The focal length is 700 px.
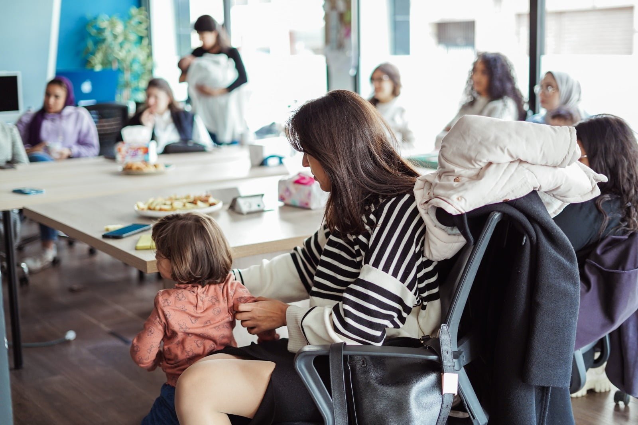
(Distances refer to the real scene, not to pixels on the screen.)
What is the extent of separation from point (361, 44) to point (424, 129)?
3.31 ft

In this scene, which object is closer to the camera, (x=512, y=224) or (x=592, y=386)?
(x=512, y=224)

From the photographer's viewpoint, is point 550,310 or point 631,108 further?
point 631,108

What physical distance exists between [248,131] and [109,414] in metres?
2.37

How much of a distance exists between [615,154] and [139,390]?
1.86m

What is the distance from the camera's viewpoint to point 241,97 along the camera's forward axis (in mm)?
5488

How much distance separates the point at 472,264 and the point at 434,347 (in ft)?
0.58

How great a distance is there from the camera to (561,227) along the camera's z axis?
1.88 meters

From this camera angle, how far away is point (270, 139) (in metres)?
3.80

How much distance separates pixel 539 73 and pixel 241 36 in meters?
4.27

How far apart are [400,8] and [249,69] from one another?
2.35m

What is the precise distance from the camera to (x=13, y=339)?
287 cm

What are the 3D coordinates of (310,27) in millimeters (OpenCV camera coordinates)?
(-91, -1867, 7078)

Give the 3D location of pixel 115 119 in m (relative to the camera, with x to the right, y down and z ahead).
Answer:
(-1.48, -0.68, 5.11)

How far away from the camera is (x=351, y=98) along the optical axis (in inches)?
59.6

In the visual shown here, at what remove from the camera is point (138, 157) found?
136 inches

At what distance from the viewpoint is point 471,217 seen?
1317 millimetres

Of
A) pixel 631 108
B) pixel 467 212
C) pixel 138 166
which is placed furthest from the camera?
pixel 631 108

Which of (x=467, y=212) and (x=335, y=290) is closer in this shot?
(x=467, y=212)

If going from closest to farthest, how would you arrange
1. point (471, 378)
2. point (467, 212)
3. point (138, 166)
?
1. point (467, 212)
2. point (471, 378)
3. point (138, 166)

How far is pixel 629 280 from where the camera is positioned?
182cm

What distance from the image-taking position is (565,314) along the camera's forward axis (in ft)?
4.32

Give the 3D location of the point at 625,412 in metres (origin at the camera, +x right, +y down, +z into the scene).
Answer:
(1.05, 0.69, 2.40)
